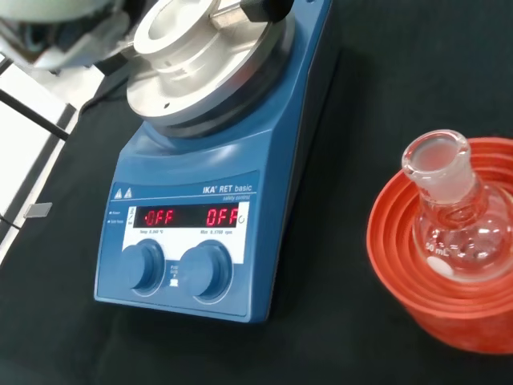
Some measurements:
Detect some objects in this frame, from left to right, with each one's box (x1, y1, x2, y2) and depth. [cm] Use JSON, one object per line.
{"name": "blue hotplate stirrer", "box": [95, 0, 338, 322], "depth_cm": 33.9}
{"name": "orange flask stand", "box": [366, 138, 513, 354], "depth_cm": 20.5}
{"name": "clear glass flask", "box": [402, 130, 513, 282], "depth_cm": 21.8}

